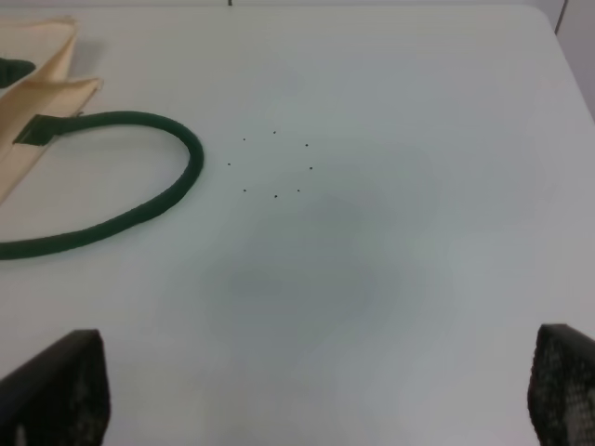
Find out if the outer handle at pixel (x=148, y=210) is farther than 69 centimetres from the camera No.
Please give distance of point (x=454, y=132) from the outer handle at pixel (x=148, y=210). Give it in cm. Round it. Roughly 30 centimetres.
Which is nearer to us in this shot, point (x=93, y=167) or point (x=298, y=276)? Point (x=298, y=276).
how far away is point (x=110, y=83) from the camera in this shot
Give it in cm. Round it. Roughly 60 centimetres.
